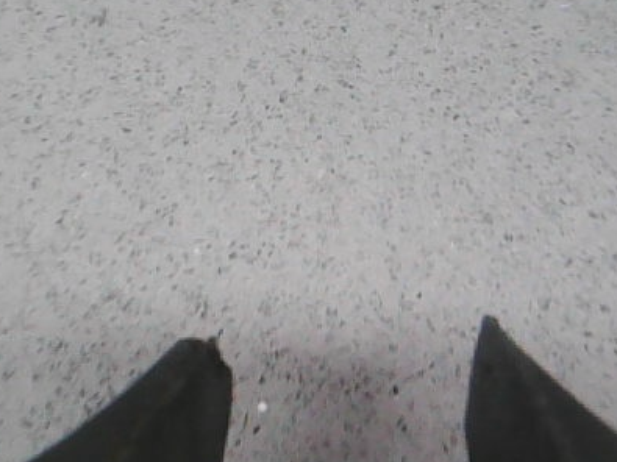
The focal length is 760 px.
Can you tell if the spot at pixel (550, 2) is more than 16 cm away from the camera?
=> yes
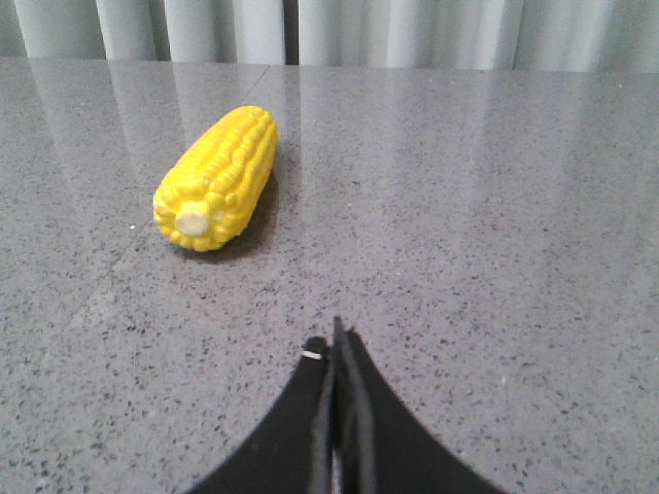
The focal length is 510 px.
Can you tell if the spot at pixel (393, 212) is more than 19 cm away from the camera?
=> yes
